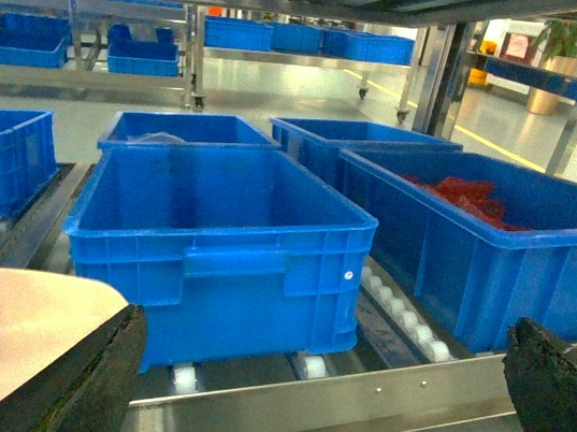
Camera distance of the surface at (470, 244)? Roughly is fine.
roughly 54 cm
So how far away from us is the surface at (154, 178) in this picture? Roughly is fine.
roughly 81 cm
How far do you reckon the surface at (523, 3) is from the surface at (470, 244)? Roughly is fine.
roughly 60 cm
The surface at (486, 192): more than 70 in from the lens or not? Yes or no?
no
